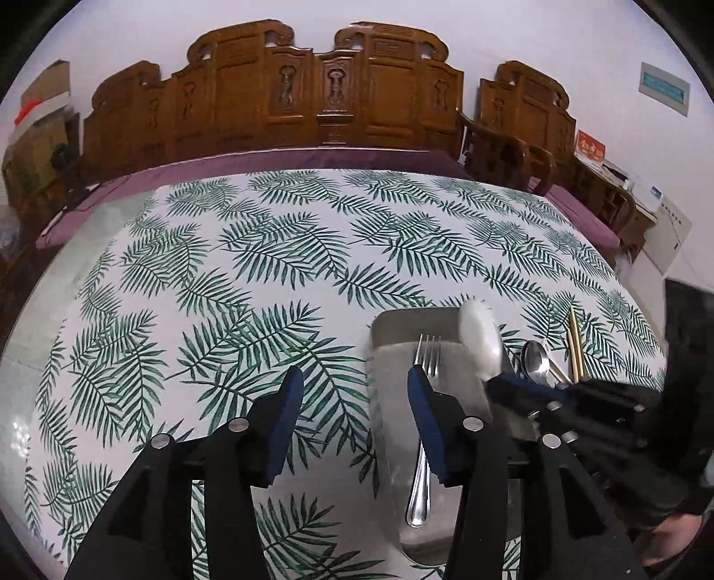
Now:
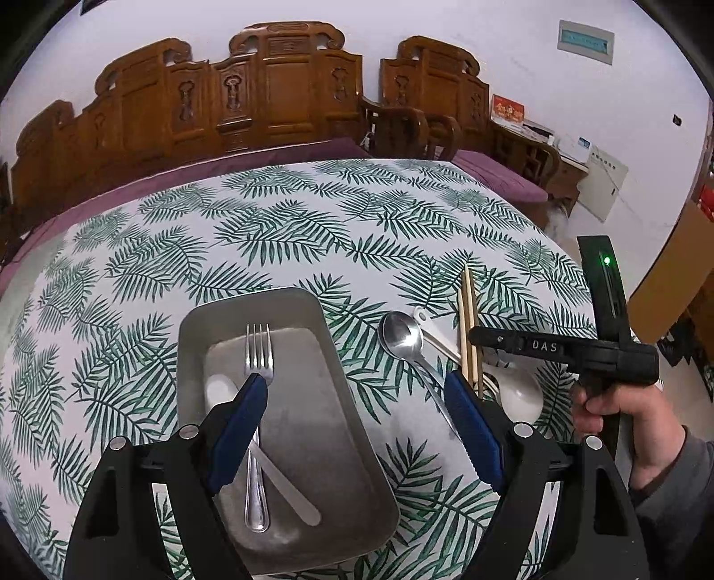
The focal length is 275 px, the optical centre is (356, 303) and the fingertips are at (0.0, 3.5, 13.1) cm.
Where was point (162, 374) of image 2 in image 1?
[315, 368]
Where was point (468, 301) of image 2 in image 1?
[576, 341]
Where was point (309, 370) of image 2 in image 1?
[467, 383]
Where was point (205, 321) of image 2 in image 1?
[387, 323]
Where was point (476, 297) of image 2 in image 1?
[580, 337]
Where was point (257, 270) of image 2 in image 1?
[408, 279]
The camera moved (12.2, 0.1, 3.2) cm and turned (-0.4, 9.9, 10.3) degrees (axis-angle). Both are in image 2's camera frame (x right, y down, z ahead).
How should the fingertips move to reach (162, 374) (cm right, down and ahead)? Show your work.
Same point in image 1: (315, 368)
Lens distortion: too large to triangulate
Depth by eye ≈ 21.6 cm
Right of the camera ≈ -19.3 cm
Down from the camera ≈ 7.0 cm
Offset = (right, down, depth) - fingertips = (-19.3, 7.0, 21.6) - (0.0, 3.5, 13.1) = (-19.3, 3.5, 8.5) cm
Between the fingers? no
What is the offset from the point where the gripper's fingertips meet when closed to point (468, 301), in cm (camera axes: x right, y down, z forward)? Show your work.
Same point in image 1: (576, 341)
Lens distortion: too large to triangulate
Depth by eye ≈ 30.2 cm
Right of the camera ≈ 13.0 cm
Down from the camera ≈ -0.2 cm
Offset = (right, down, depth) - fingertips = (13.0, -0.2, 30.2) - (0.0, 3.5, 13.1) = (13.0, -3.7, 17.1) cm
Between the fingers? no
